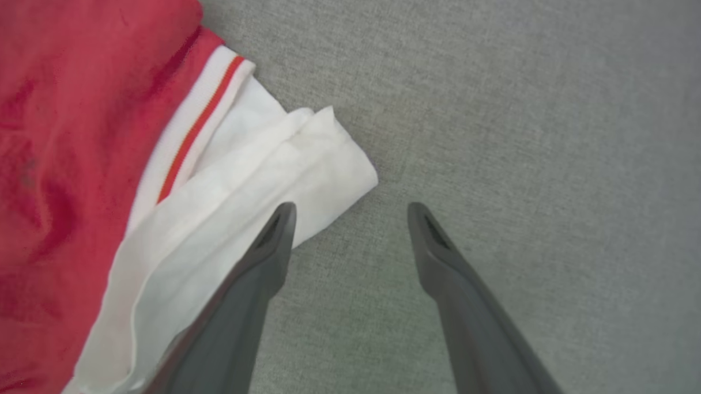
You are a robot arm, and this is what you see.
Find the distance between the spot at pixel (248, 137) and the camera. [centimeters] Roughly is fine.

12

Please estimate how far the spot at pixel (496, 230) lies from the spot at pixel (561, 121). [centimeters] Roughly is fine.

7

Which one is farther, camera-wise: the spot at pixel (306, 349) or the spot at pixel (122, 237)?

spot at pixel (306, 349)

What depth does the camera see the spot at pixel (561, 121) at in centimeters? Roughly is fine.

15

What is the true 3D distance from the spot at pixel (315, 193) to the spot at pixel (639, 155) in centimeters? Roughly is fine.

19

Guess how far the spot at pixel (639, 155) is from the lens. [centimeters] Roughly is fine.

16

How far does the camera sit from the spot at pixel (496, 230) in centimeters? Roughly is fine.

14

